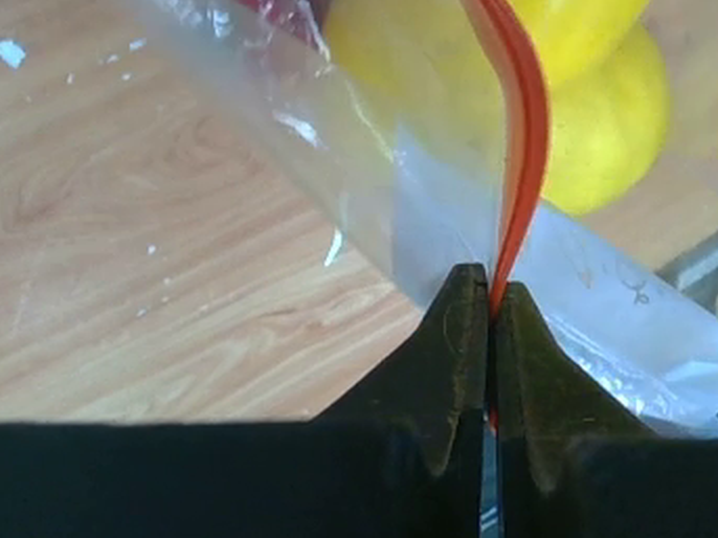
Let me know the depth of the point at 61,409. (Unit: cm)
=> 34.4 cm
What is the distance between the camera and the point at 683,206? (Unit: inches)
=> 16.2 in
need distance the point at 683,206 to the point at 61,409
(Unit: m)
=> 0.303 m
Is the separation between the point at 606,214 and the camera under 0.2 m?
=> no
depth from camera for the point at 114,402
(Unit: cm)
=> 34.9 cm
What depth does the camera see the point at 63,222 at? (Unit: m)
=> 0.316 m
